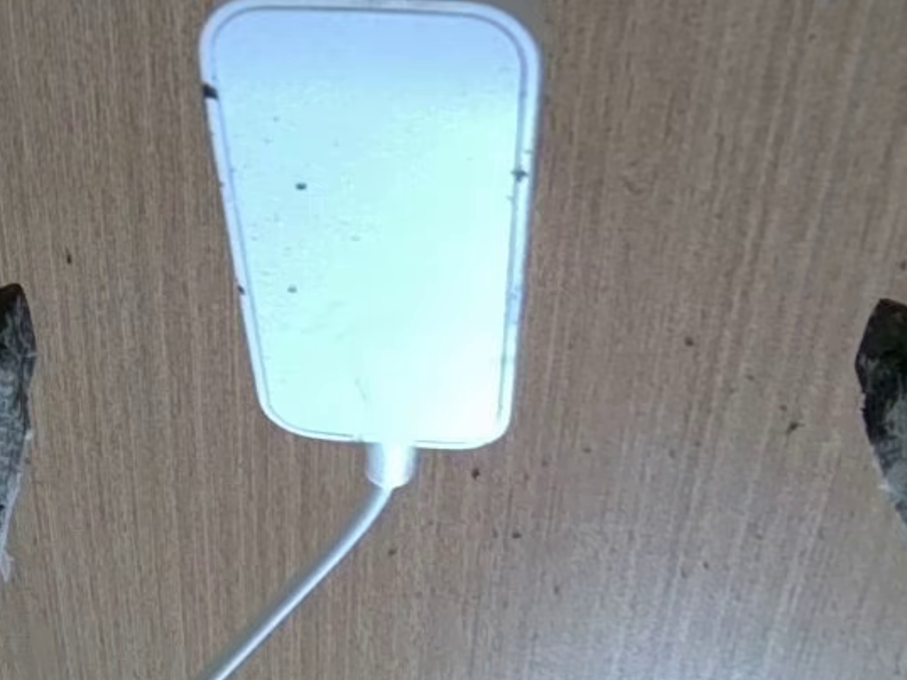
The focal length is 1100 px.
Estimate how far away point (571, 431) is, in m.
0.174
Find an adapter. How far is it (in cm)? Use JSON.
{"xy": [365, 48], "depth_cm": 9.2}
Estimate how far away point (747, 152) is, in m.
0.149
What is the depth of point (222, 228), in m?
0.165
